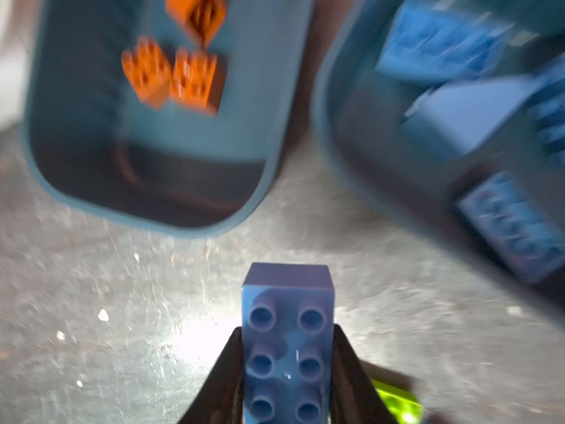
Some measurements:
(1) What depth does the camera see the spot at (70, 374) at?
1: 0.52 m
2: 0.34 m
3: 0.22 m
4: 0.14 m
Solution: 3
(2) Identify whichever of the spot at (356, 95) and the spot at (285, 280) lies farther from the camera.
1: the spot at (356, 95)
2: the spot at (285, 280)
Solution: 1
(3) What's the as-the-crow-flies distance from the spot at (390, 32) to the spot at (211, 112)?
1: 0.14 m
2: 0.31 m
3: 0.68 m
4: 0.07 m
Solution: 1
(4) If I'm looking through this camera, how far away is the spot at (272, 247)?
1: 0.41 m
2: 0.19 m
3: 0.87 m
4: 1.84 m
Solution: 2
